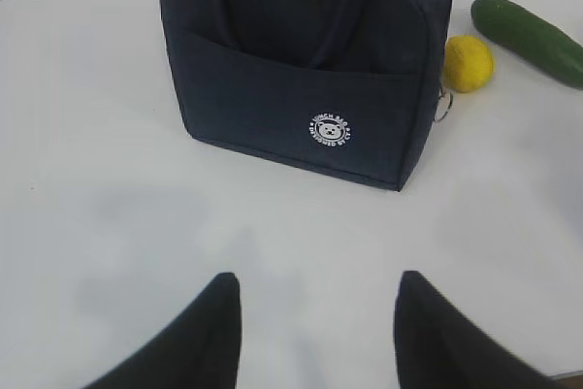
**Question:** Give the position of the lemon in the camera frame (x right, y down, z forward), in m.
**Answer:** (0.162, -0.118, 0.485)

